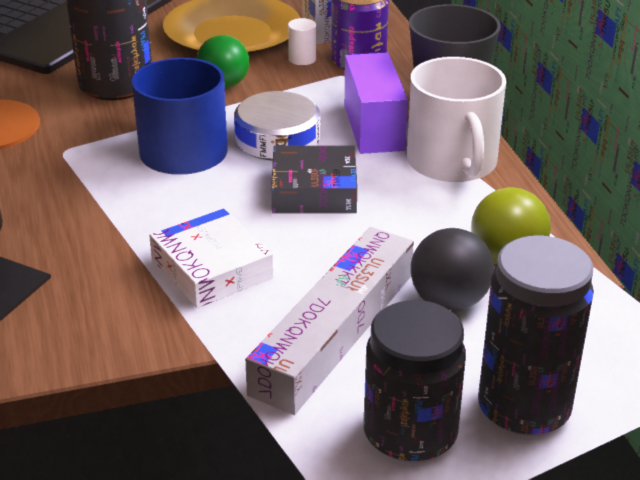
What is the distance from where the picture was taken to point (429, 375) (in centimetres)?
73.8

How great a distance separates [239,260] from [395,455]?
23.2 cm

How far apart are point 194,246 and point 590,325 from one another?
32.8 cm

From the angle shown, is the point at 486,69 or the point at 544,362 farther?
the point at 486,69

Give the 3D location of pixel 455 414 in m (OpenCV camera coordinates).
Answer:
(0.092, 0.119, 0.773)

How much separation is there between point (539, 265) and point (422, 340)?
3.63 inches

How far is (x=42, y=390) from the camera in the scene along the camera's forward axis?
0.84 metres

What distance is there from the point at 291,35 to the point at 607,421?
0.61m

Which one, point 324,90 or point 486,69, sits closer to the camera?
point 486,69

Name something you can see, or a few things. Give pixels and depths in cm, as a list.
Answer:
- block [375, 103]: 108.6 cm
- box [314, 180]: 102.6 cm

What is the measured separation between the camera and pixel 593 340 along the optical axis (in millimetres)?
890

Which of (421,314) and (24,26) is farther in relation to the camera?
(24,26)

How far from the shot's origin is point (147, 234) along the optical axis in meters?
1.00

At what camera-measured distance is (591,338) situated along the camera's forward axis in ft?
2.93

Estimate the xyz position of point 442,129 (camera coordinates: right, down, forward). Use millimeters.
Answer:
(113, -102, 1046)

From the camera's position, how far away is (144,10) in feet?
3.85

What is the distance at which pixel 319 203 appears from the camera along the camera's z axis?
1025mm

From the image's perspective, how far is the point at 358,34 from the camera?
4.019ft
